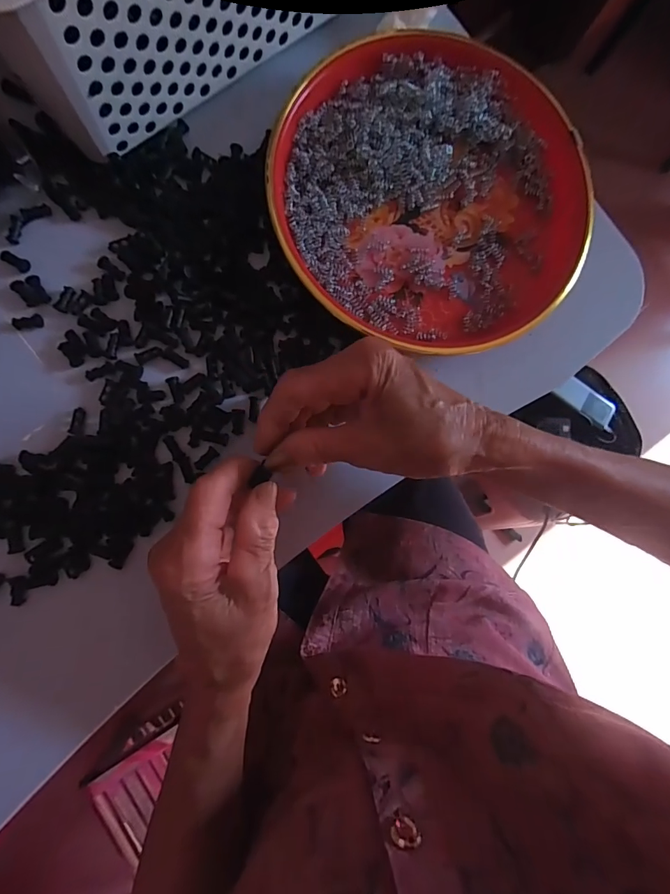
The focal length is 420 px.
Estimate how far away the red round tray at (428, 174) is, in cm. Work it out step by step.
Edge pixels: (265, 188), (592, 188)
Actual size ≈ 22.6 cm
Size in the image = 592 - 265 = 327 px
Distance from the camera = focal length × actual size / size in the image = 420 × 22.6 / 327 = 29.0 cm
